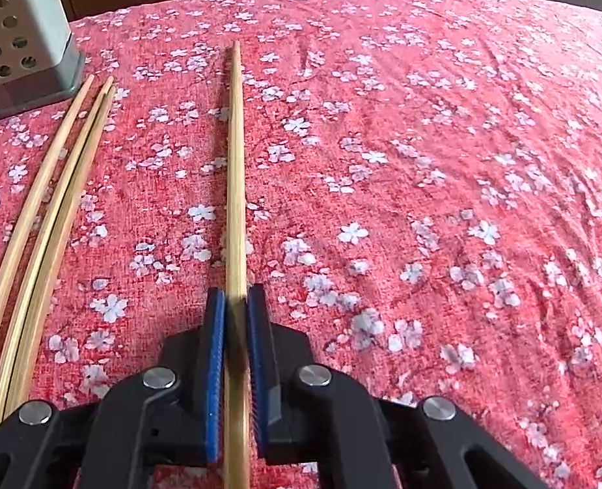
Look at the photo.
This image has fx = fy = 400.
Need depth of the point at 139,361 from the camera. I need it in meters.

Its depth is about 0.120 m.

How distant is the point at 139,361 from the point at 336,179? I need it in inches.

Best guess: 4.1 in.

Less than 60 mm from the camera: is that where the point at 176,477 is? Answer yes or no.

No

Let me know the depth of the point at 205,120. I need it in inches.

I'd estimate 7.3 in.

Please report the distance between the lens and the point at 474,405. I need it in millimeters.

Its depth is about 114 mm.

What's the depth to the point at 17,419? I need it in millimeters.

Around 59 mm.

